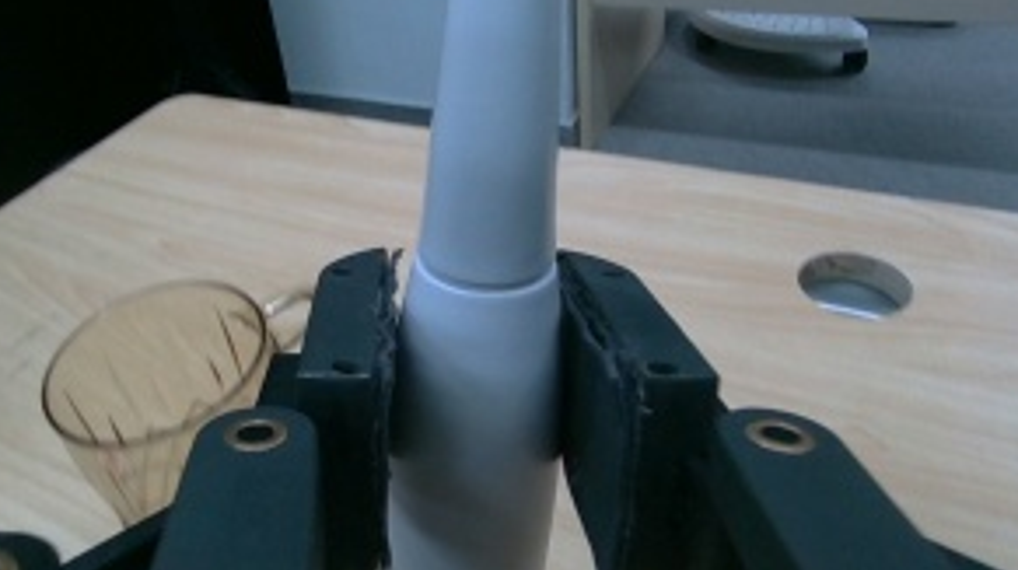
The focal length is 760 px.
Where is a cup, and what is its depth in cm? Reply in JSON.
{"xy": [159, 386], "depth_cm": 29.1}
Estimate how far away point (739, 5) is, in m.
1.237
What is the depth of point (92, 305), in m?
0.447
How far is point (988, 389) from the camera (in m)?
0.310
